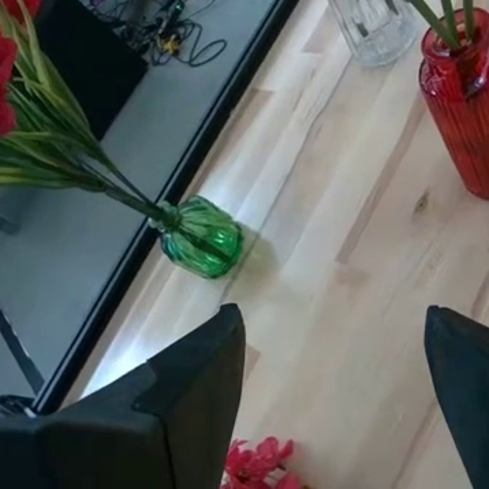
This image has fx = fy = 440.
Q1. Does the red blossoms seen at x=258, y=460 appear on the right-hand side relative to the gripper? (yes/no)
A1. no

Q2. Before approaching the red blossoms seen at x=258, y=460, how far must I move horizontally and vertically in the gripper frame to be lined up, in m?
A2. left: 0.036, then down: 0.186

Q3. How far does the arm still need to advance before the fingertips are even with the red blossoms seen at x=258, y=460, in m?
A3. 0.138

